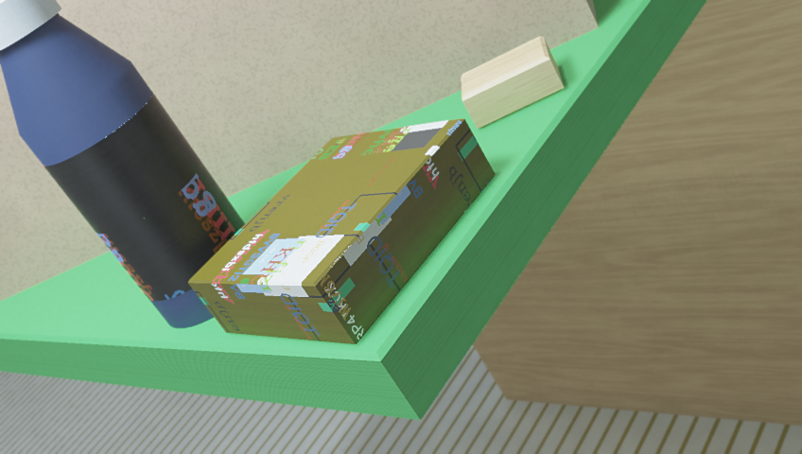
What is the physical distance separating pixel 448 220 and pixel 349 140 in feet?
0.222

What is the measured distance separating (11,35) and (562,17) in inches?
8.80

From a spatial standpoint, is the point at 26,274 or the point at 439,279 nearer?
the point at 439,279

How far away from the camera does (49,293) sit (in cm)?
50.7

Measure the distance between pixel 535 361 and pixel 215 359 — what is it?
3.719 ft

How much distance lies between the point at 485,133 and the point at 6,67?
18.1 cm

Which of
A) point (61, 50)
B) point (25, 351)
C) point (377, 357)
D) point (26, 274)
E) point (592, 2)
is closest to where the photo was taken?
point (377, 357)

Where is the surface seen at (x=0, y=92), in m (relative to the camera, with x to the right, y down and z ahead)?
(-0.193, -0.065, 0.471)

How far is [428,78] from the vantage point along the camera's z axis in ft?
1.463

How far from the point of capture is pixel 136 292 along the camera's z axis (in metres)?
0.445

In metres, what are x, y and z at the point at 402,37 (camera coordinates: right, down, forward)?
(0.001, -0.085, 0.437)

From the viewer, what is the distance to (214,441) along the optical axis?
6.284ft

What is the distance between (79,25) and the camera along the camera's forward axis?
44.9 centimetres

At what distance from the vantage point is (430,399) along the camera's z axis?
315 mm

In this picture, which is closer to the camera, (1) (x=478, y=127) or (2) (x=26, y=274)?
(1) (x=478, y=127)

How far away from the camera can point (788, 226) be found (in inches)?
41.07

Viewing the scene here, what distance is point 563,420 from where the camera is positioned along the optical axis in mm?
1464
